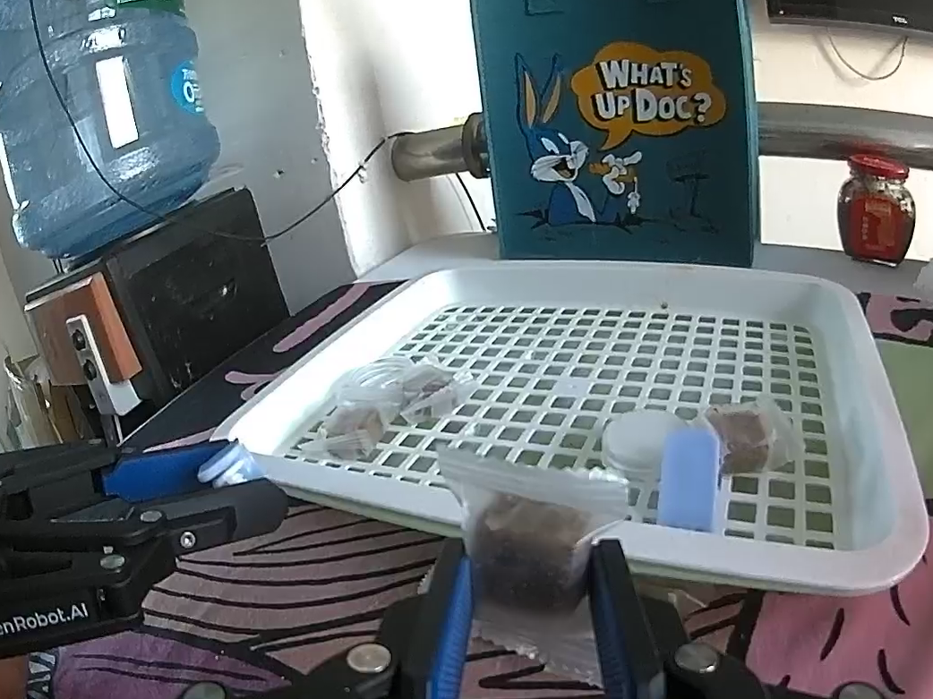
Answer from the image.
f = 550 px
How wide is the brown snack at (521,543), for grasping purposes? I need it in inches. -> Approximately 0.9 in.
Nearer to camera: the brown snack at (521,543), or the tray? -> The brown snack.
